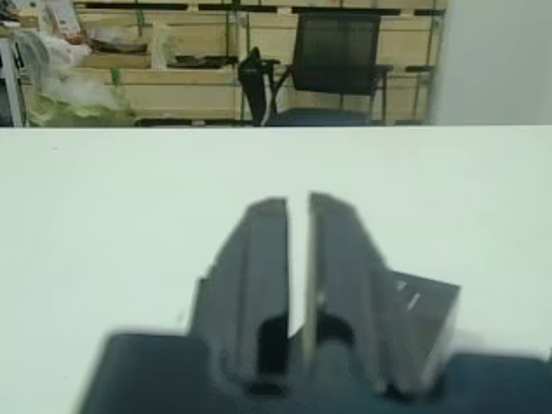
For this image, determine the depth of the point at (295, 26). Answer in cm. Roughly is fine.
Approx. 265 centimetres

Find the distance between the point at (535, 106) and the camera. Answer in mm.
Approx. 2500 millimetres

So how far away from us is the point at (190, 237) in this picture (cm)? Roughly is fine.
Approx. 37 centimetres

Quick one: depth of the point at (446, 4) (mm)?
Approx. 2525 millimetres

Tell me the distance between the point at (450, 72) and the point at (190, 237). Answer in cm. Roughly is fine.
Approx. 247 centimetres

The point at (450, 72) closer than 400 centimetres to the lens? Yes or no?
Yes

